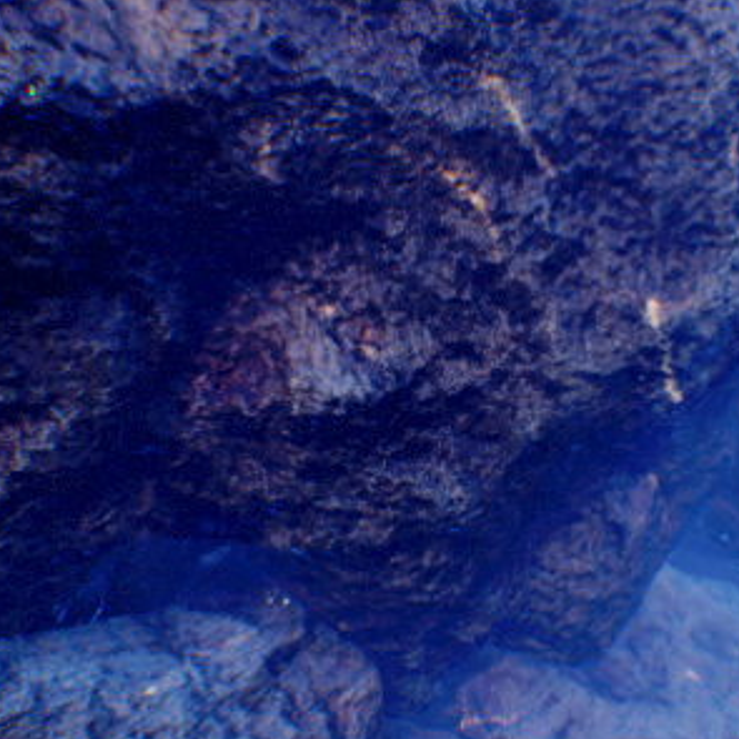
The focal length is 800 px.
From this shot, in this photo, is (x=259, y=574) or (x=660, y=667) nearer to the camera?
(x=259, y=574)

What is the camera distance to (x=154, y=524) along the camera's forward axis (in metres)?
4.29

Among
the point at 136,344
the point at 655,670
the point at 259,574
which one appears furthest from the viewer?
the point at 655,670

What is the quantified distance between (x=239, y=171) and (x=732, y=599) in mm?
8330

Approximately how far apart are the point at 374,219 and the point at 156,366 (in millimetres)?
1288

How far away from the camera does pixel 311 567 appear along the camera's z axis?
199 inches

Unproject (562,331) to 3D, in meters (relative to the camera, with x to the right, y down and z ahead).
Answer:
(1.10, -0.20, 4.43)

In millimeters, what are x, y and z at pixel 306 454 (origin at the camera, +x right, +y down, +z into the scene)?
(-304, 454, 4189)

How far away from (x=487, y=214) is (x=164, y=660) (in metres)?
3.18

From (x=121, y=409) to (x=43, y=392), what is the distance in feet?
1.09

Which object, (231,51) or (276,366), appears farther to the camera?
(276,366)

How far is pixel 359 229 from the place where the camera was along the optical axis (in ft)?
13.5

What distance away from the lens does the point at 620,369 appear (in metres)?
4.63

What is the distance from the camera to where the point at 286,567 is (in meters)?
5.36

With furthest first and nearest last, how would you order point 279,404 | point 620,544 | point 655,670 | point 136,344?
1. point 655,670
2. point 620,544
3. point 279,404
4. point 136,344

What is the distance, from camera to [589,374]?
14.9 feet

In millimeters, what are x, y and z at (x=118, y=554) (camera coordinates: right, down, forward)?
(-1404, 1076, 4701)

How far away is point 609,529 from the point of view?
618cm

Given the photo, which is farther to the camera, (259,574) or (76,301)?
(259,574)

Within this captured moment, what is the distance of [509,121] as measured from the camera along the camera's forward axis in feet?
13.6

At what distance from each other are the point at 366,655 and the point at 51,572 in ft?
7.59

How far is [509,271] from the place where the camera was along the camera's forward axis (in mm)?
4328

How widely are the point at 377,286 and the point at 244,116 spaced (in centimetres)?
105
